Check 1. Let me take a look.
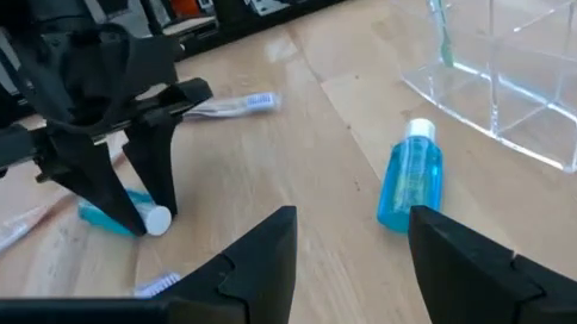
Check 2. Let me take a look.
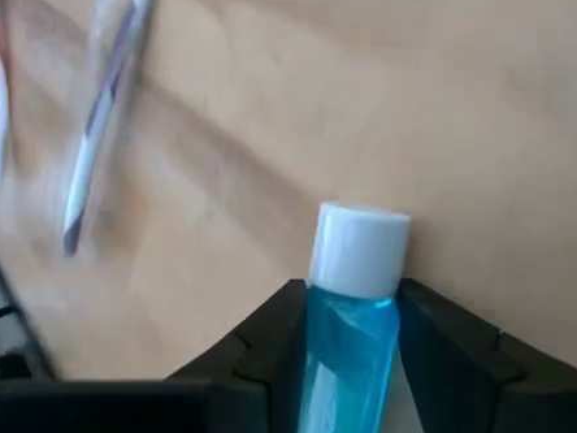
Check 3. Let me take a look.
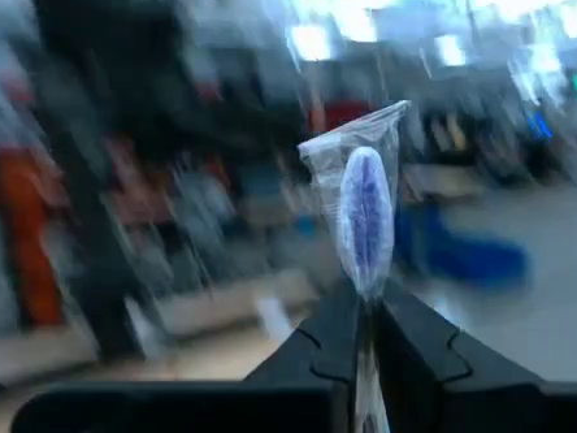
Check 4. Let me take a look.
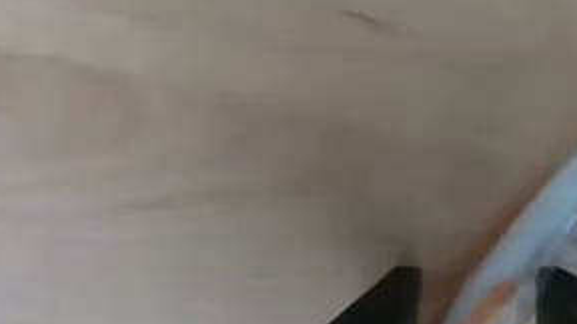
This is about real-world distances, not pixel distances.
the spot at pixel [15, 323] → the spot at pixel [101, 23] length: 0.046 metres
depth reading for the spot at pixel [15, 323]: 0.095 metres
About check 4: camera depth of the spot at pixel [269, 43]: 0.075 metres
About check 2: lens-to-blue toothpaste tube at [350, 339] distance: 0.099 metres
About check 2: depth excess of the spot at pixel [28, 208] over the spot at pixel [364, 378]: 0.175 metres
